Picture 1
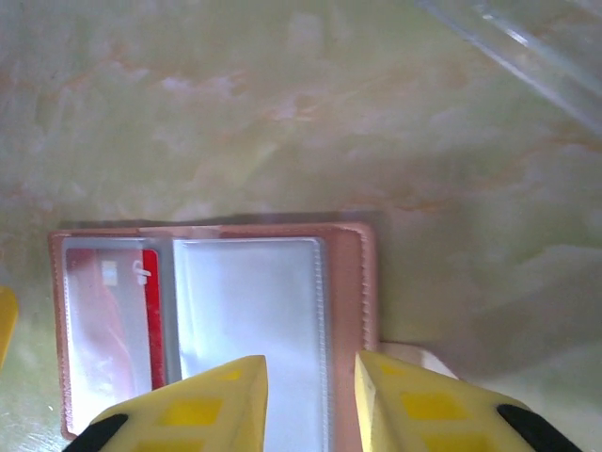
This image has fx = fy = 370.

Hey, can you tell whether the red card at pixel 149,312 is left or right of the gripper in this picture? left
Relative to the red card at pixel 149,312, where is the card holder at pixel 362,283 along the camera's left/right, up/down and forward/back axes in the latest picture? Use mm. right: 89, then up: 18, then back: 35
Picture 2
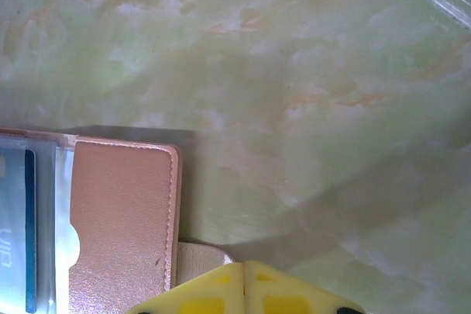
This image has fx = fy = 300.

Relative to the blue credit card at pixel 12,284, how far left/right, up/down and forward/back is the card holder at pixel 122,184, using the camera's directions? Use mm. right: 71, then up: 56, then back: 30
